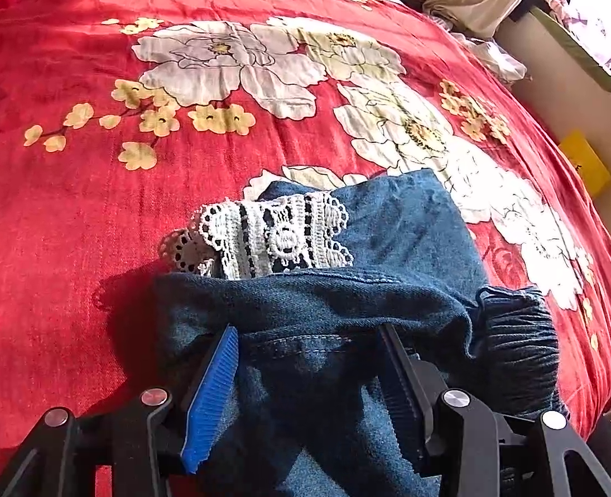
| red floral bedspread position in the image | <27, 229> |
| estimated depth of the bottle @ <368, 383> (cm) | not found |
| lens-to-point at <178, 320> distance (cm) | 11 |
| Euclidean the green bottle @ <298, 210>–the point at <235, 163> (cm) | no green bottle visible |
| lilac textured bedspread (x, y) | not in the image |
